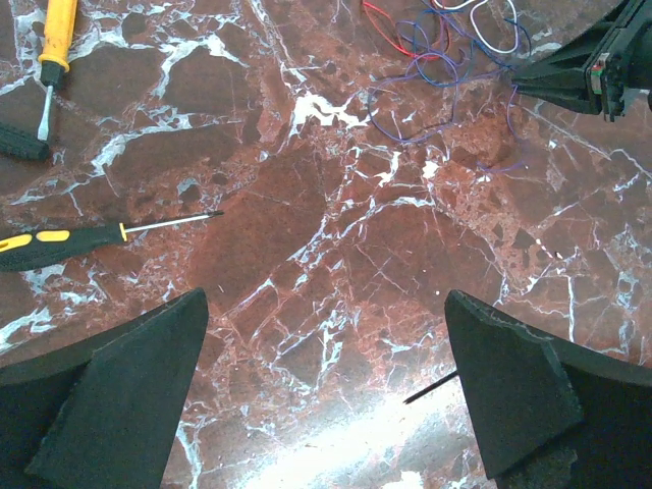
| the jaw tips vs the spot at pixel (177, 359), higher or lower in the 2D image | higher |
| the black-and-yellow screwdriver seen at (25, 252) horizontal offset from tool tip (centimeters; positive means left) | 19.4 |
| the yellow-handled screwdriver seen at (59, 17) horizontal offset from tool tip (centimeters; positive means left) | 19.5 |
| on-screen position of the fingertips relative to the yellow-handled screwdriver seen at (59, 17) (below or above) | below |
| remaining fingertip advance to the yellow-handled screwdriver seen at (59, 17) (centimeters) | 24.0 |
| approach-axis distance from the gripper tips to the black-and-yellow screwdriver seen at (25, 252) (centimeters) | 8.2 |
